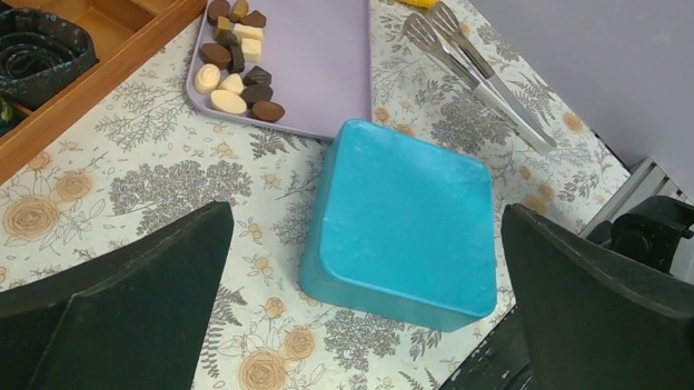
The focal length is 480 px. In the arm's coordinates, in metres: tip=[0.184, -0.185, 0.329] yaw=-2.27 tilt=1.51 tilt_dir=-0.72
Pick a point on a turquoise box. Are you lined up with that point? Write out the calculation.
Turquoise box: at (399, 258)
Going straight down, the gripper lands at: (224, 386)
Offset right in the picture ≈ 0.133 m
Offset up in the picture ≈ 0.109 m
Picture right, in the arm's axes = (cos(yaw), sin(yaw)) = (cos(-2.27), sin(-2.27)) = (-0.644, -0.765)
Picture up, in the arm's axes = (-sin(yaw), cos(yaw)) = (0.765, -0.644)
Move = offset right × picture right + offset up × picture up = 0.133 × (-0.644, -0.765) + 0.109 × (0.765, -0.644) = (-0.002, -0.172) m
Goal = tip + move = (0.184, -0.185) + (-0.002, -0.172) = (0.182, -0.357) m
Length of the move = √((-0.002)² + (-0.172)²) = 0.172 m
Lined up (within 0.02 m)? 0.172 ≥ 0.02, so no
